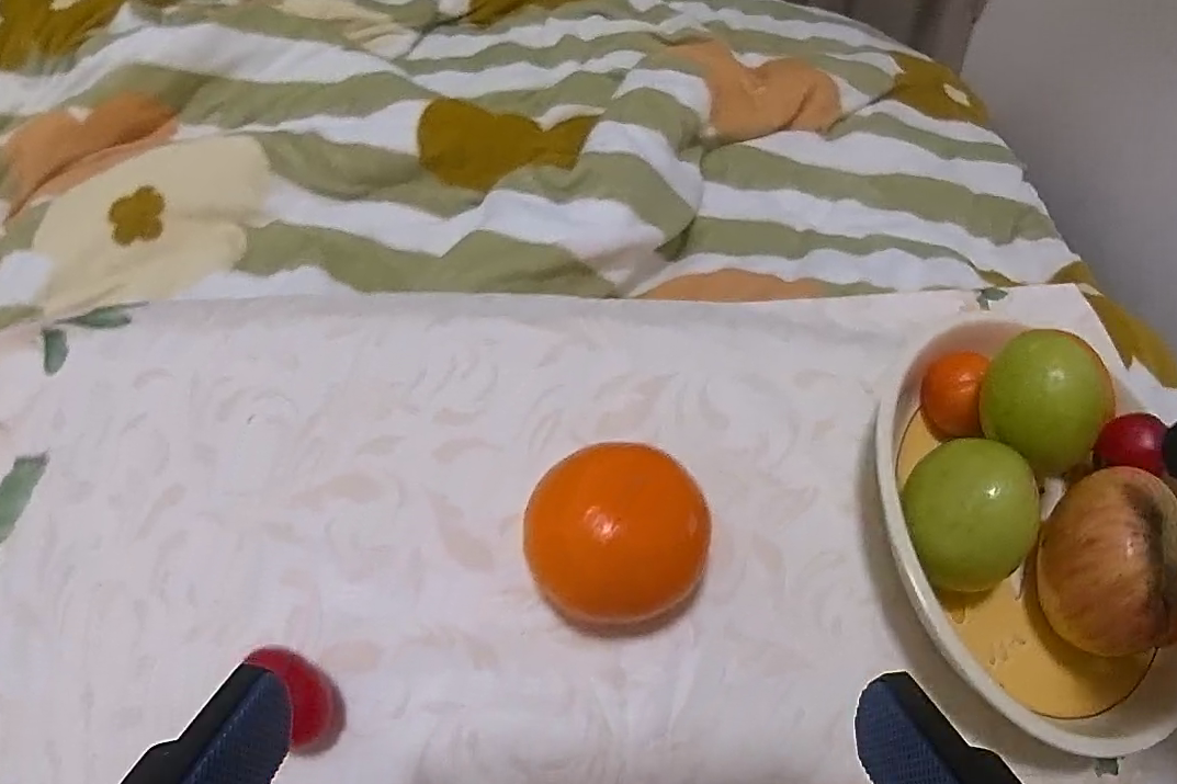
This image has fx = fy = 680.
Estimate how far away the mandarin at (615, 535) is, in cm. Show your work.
Real size ~ 5.6 cm
Edge pixels: (523, 535), (710, 535)
Size in pixels = 710 - 523 = 187 px
Distance = focal length * real size / size in pixels = 680 * 5.6 / 187 = 20.4 cm
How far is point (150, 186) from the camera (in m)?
0.538
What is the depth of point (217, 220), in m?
0.561
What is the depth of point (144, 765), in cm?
7.2
